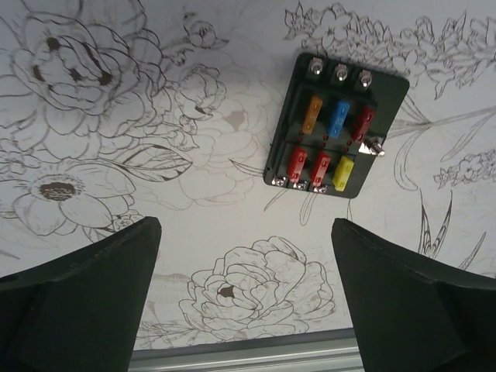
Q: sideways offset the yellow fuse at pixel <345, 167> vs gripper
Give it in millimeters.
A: 64 millimeters to the right
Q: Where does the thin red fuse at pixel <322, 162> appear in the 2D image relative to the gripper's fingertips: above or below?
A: above
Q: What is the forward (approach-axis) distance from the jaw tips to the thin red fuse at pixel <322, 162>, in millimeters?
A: 45 millimeters
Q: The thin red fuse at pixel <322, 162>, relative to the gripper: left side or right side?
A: right
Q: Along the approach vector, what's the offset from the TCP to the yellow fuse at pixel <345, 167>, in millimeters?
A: 43 millimeters
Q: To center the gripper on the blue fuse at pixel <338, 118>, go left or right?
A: right
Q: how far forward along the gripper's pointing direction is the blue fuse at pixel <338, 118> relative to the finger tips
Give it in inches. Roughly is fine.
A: 2 inches
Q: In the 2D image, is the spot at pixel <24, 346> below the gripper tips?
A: yes
